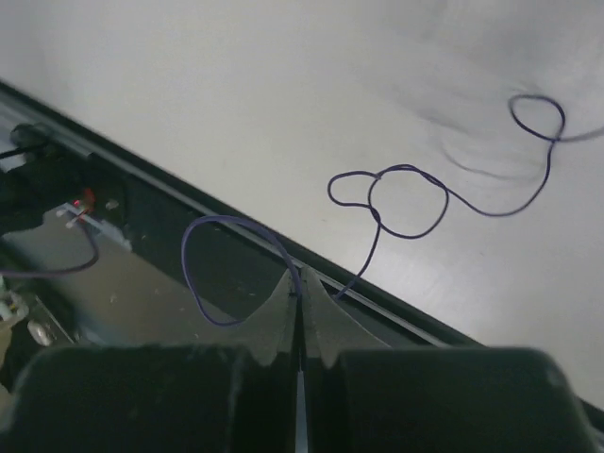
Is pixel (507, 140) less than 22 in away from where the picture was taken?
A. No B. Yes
B. Yes

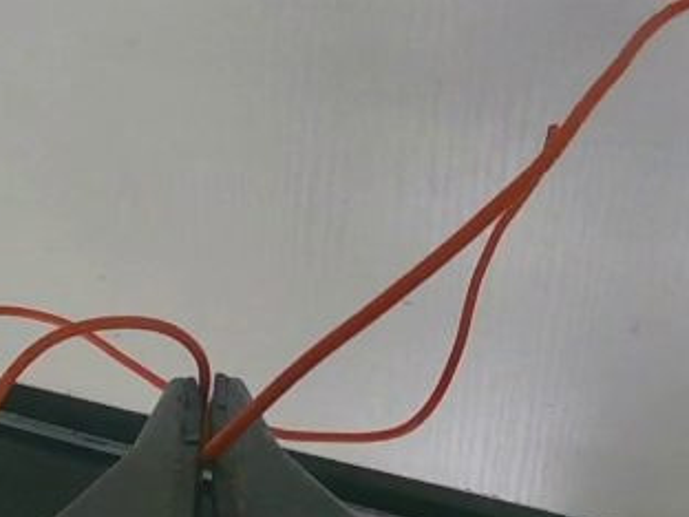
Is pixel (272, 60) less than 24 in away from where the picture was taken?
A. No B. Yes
B. Yes

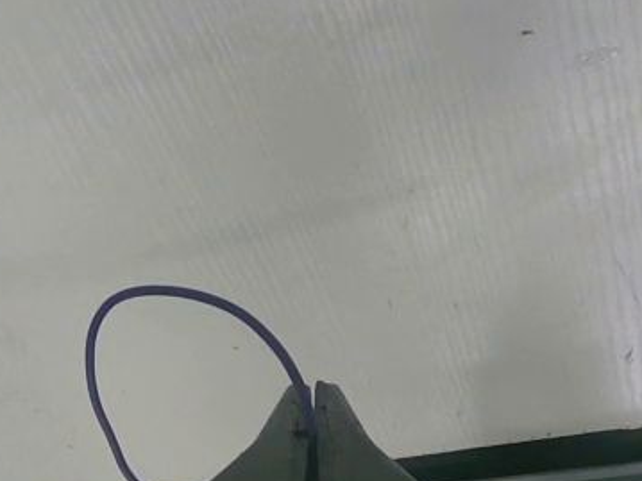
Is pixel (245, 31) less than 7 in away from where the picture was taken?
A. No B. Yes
A. No

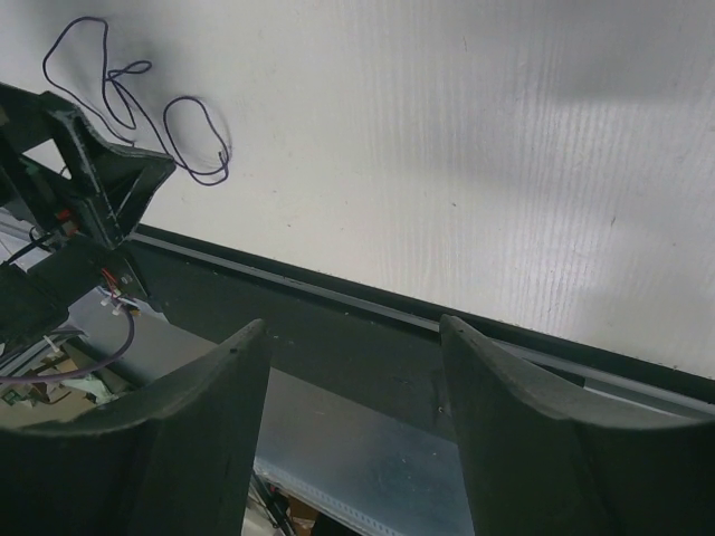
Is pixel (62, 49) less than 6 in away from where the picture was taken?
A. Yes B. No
B. No

